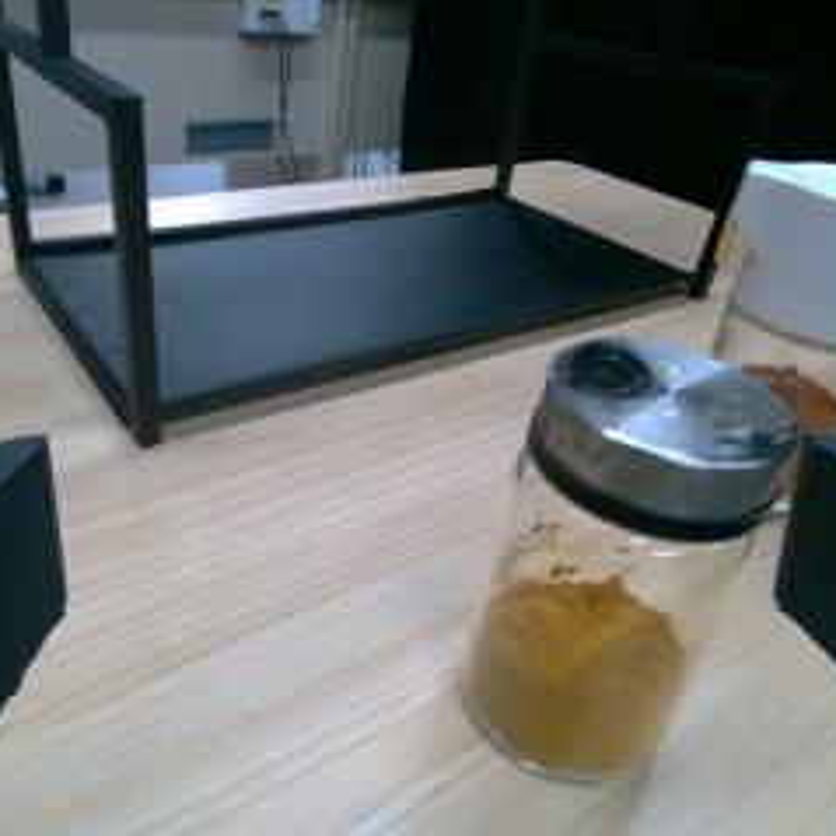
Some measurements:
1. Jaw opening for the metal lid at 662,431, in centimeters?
5.6 centimeters
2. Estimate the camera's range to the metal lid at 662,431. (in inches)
6.9 inches
